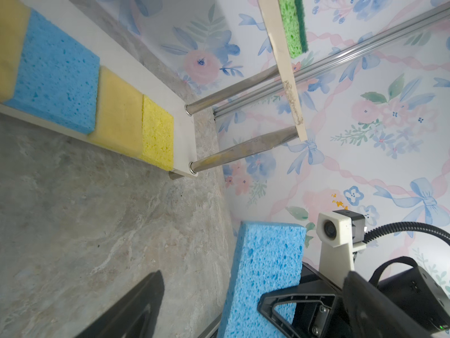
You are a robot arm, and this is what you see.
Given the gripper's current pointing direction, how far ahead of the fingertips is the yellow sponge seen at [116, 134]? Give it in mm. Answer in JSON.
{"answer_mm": 217}

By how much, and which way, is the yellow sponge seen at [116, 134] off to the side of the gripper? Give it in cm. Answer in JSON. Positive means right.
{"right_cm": -20.1}

